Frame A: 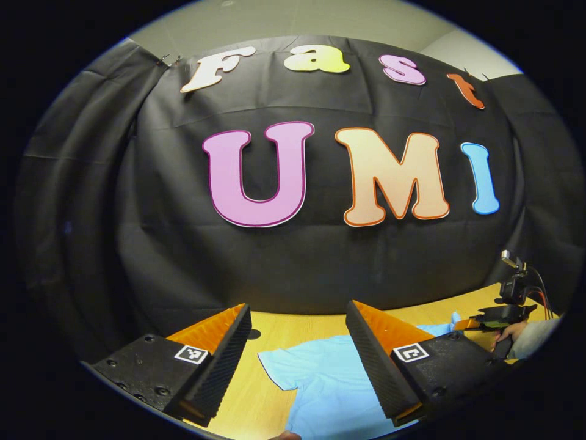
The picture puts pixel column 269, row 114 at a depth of 18.0 in.
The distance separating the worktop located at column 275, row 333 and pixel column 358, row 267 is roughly 11.5 in.
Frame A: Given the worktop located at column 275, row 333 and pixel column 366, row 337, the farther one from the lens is the worktop located at column 275, row 333.
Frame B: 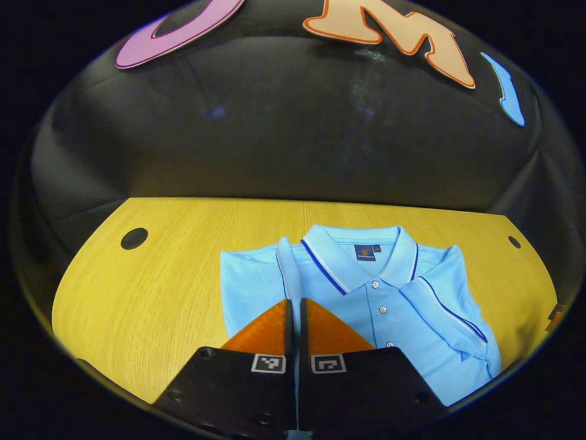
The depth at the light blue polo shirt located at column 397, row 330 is 5.5 in.
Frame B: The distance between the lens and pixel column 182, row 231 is 10.0 in.
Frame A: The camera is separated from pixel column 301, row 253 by 18.9 in.
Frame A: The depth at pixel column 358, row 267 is 18.4 in.
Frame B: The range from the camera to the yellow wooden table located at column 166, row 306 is 6.1 in.
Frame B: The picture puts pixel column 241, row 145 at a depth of 9.8 in.
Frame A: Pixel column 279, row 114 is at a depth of 17.9 in.
